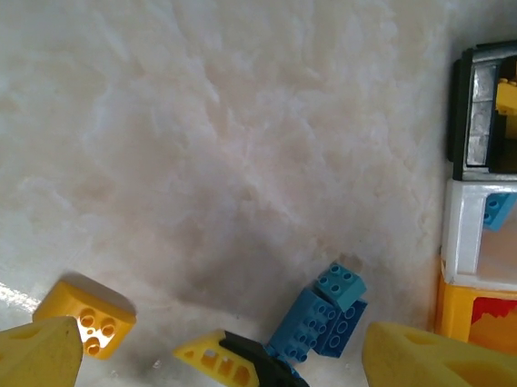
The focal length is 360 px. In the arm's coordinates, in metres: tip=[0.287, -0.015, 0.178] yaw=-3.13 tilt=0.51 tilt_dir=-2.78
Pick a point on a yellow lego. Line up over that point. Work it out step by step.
Yellow lego: at (85, 317)
Where the gripper would land: (106, 195)
Gap right in the picture ≈ -0.023 m
Gap up in the picture ≈ -0.076 m
Picture right, in the arm's axes = (cos(yaw), sin(yaw)) = (cos(-3.13), sin(-3.13)) = (-1.000, -0.012)
Picture up, in the arm's axes = (-sin(yaw), cos(yaw)) = (0.012, -1.000)
Move = gap right × picture right + gap up × picture up = -0.023 × (-1.000, -0.012) + (-0.076) × (0.012, -1.000) = (0.022, 0.076) m
Target = tip + move = (0.287, -0.015) + (0.022, 0.076) = (0.309, 0.061) m
Length of the move = √(0.022² + 0.076²) = 0.079 m
Lined up already (within 0.02 m)? 0.079 ≥ 0.02, so no
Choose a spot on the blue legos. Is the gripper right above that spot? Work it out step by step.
Blue legos: at (322, 317)
Where the gripper would land: (106, 195)
Gap right in the picture ≈ 0.180 m
Gap up in the picture ≈ -0.133 m
Picture right, in the arm's axes = (cos(yaw), sin(yaw)) = (cos(-3.13), sin(-3.13)) = (-1.000, -0.012)
Picture up, in the arm's axes = (-sin(yaw), cos(yaw)) = (0.012, -1.000)
Move = gap right × picture right + gap up × picture up = 0.180 × (-1.000, -0.012) + (-0.133) × (0.012, -1.000) = (-0.182, 0.131) m
Target = tip + move = (0.287, -0.015) + (-0.182, 0.131) = (0.105, 0.116) m
Length of the move = √((-0.182)² + 0.131²) = 0.224 m
Lined up (within 0.02 m)? 0.224 ≥ 0.02, so no
